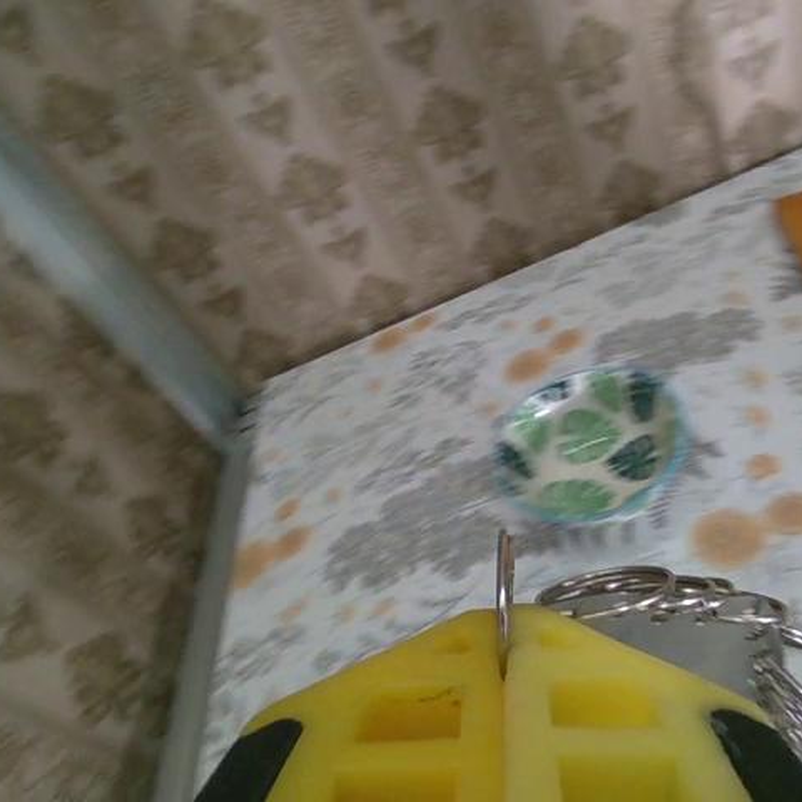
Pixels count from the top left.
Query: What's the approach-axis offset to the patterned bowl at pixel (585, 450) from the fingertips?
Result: The patterned bowl at pixel (585, 450): 0.324 meters.
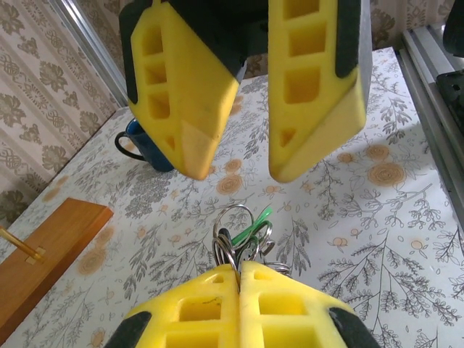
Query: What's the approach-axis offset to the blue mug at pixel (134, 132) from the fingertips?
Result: The blue mug at pixel (134, 132): 0.391 meters.
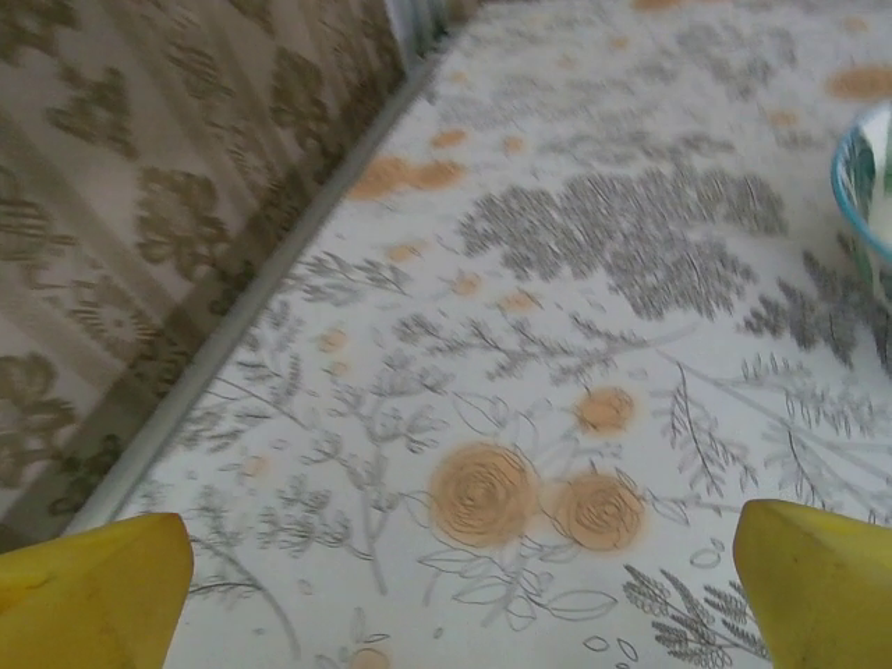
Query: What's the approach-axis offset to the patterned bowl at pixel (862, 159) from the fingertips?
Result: The patterned bowl at pixel (862, 159): 0.130 meters.
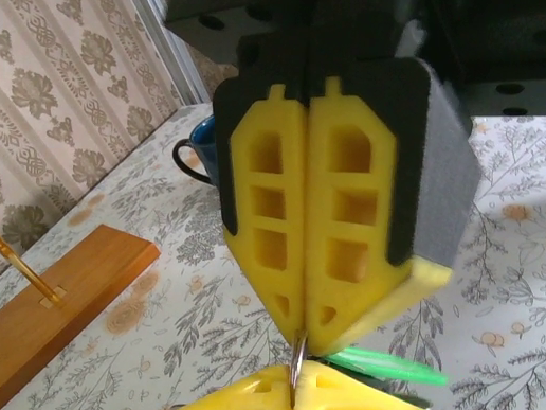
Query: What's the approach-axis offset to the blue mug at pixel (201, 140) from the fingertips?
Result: The blue mug at pixel (201, 140): 0.413 meters.
